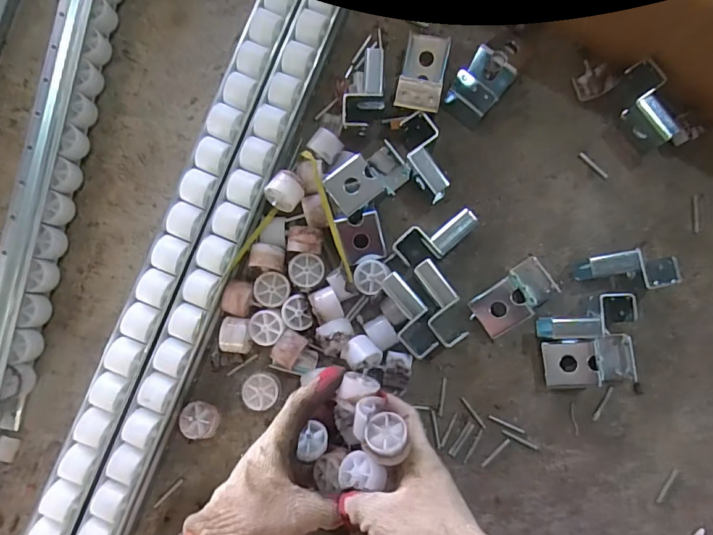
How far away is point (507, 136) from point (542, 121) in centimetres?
4.0

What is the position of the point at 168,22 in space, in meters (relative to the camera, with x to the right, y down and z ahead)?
(-0.208, -0.273, 0.521)

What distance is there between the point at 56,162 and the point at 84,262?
0.345 feet

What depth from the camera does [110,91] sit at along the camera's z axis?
20.36 inches

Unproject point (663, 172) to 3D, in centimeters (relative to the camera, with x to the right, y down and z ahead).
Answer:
(32.1, -9.9, 47.0)

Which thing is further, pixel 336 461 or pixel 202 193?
pixel 202 193

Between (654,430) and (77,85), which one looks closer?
(654,430)

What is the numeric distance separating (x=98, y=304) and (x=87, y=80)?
236 mm

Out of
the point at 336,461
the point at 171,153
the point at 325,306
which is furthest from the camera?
the point at 171,153

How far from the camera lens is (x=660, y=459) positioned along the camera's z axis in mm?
440

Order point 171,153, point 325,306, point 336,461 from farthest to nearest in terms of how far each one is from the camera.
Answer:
point 171,153
point 325,306
point 336,461

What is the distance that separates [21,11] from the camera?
527 mm

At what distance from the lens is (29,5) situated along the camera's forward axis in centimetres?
52.9

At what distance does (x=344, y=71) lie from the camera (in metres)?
0.497

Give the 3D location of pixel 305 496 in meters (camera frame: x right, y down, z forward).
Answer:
(-0.041, 0.186, 0.377)

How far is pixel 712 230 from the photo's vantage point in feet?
1.502

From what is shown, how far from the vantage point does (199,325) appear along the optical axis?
451mm

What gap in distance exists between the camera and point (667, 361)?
1.475 ft

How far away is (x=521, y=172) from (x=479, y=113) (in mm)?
76

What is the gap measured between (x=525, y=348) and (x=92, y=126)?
0.517m

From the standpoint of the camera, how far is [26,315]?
0.470 metres

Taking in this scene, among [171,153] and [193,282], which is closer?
[193,282]

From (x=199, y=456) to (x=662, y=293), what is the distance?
50.0 cm
